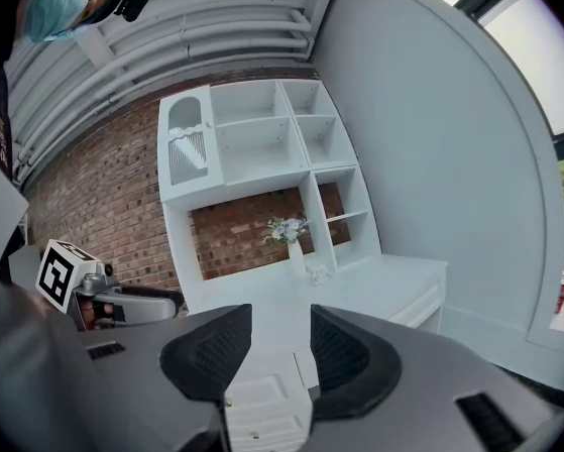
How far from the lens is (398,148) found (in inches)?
23.48

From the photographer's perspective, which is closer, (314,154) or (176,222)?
(176,222)

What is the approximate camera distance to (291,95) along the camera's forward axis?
2.827 ft

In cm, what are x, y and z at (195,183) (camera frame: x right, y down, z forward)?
(-37.9, -19.1, 60.2)

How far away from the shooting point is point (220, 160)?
0.641 metres

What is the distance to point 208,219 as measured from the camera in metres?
0.913

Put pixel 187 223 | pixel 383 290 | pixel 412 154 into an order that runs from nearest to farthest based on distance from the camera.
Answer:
1. pixel 383 290
2. pixel 412 154
3. pixel 187 223

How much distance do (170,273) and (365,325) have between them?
1136 millimetres

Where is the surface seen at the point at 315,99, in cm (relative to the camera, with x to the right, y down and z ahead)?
(23.8, -89.5, 89.4)

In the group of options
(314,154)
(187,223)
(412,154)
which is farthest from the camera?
(314,154)

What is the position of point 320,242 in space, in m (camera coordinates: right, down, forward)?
(0.208, 0.090, 0.810)

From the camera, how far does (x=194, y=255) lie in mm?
787

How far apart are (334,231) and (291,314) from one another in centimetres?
74.0

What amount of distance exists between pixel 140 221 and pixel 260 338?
3.615ft

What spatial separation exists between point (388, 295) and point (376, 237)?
1.441ft

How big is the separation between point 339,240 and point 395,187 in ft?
1.694

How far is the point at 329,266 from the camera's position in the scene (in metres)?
0.757

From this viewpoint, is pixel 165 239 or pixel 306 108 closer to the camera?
pixel 165 239

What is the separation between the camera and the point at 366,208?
76.4 centimetres

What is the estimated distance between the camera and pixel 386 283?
461 millimetres

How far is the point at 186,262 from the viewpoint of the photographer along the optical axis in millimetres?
660

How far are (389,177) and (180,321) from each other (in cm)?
92.7

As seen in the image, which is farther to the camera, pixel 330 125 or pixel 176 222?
pixel 330 125
